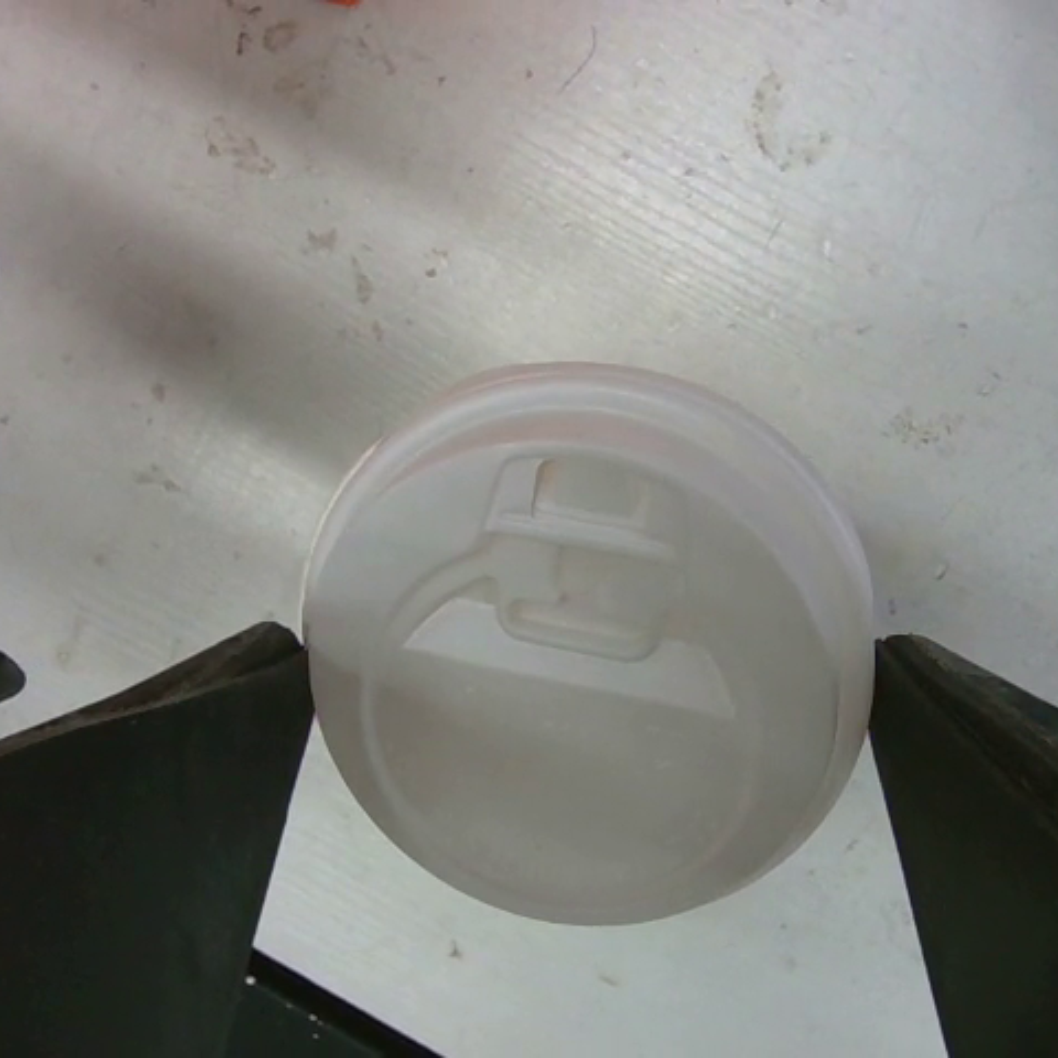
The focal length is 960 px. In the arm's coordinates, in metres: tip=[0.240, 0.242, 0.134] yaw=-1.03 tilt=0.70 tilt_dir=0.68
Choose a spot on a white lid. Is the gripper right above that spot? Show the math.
White lid: pixel (587, 571)
Spot straight below the gripper: (584, 644)
Error right in the picture: about 0.003 m
Error up in the picture: about 0.016 m
Picture right, in the arm's axes = (cos(yaw), sin(yaw)) = (cos(-1.03), sin(-1.03)) = (0.515, -0.857)
Picture up, in the arm's axes = (-sin(yaw), cos(yaw)) = (0.857, 0.515)
Move = error right * picture right + error up * picture up = 0.003 * (0.515, -0.857) + 0.016 * (0.857, 0.515) = (0.015, 0.006) m
New position = tip + move = (0.240, 0.242) + (0.015, 0.006) = (0.255, 0.248) m
Distance to move = sqrt(0.015^2 + 0.006^2) = 0.016 m
Lined up (within 0.02 m)? 0.016 < 0.02, so yes
